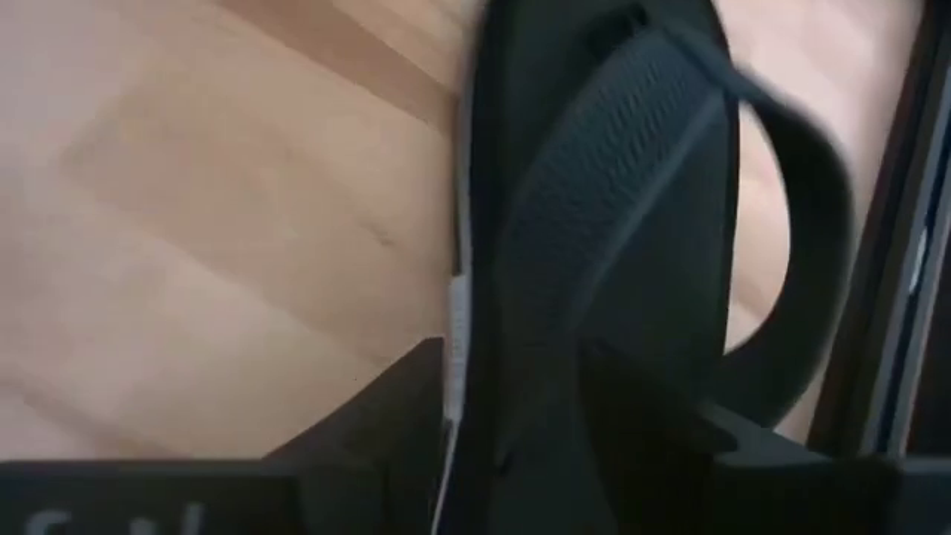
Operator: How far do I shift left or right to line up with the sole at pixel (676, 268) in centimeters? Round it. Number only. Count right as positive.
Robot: +5
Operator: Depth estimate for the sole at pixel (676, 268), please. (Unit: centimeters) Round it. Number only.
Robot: 15
